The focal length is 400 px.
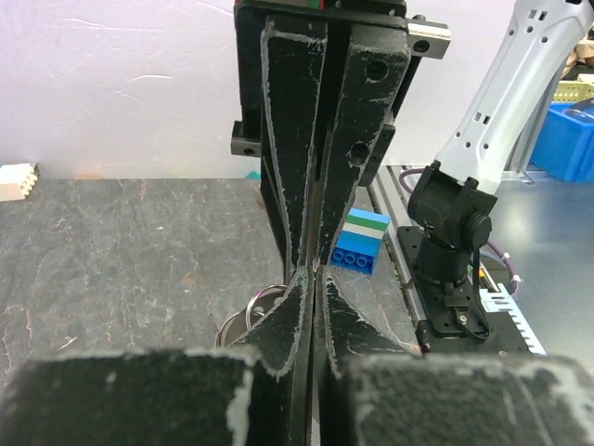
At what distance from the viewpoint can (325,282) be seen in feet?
0.411

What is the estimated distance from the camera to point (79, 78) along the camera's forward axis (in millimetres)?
664

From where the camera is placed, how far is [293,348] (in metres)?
0.077

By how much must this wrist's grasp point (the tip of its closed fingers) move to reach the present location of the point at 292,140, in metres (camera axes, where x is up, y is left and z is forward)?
(0.050, 0.009, 0.005)

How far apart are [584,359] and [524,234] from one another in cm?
22.7

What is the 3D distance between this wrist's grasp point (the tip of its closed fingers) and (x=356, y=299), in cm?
35.0

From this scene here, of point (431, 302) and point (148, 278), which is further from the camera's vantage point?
point (148, 278)

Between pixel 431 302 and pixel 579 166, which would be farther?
pixel 579 166

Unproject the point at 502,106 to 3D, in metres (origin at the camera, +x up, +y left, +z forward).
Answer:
(0.115, -0.204, 0.384)

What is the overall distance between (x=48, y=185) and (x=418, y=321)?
63.0cm

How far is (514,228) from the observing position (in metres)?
0.609

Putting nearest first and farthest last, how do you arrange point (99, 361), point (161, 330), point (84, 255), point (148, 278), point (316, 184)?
1. point (99, 361)
2. point (316, 184)
3. point (161, 330)
4. point (148, 278)
5. point (84, 255)

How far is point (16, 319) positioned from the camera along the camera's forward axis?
1.506ft

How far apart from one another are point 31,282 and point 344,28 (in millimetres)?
520

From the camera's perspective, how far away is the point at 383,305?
0.477 meters

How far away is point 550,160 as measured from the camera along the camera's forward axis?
2.413ft

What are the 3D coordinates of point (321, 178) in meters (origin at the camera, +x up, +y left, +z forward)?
(0.018, -0.010, 0.163)

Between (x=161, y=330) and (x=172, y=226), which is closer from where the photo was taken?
(x=161, y=330)

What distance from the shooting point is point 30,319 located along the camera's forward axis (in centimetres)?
45.9

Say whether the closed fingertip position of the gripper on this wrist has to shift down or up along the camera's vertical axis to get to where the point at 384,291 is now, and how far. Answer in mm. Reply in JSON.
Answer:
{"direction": "down", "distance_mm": 66}

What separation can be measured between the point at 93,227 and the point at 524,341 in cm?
58.7

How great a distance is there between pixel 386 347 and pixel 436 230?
1.265ft

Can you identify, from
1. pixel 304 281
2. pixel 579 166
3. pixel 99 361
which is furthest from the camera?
pixel 579 166

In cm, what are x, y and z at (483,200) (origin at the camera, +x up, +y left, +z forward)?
(2.4, -19.3, 40.6)

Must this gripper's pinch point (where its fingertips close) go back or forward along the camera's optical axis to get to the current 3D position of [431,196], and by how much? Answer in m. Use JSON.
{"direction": "forward", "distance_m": 0.285}

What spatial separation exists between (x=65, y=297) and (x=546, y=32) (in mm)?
582

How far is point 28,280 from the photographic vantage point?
0.509 metres
